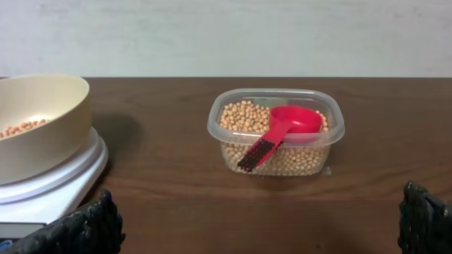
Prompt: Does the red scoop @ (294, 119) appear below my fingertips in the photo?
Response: no

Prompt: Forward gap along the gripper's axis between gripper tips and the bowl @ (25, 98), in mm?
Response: 273 millimeters

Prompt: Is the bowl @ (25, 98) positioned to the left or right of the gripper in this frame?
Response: left

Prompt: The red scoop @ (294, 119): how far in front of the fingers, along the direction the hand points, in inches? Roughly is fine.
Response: 10 inches

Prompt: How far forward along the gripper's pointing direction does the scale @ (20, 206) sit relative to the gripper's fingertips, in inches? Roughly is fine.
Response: 6 inches

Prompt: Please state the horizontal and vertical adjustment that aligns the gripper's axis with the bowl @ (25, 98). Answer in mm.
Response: left 302 millimeters, then down 60 millimeters

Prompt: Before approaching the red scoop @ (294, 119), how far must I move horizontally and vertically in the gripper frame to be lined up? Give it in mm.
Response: right 48 millimeters, then down 74 millimeters

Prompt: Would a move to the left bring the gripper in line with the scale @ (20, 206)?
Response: yes

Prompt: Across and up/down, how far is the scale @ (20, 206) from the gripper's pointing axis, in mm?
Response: left 239 millimeters, then down 130 millimeters

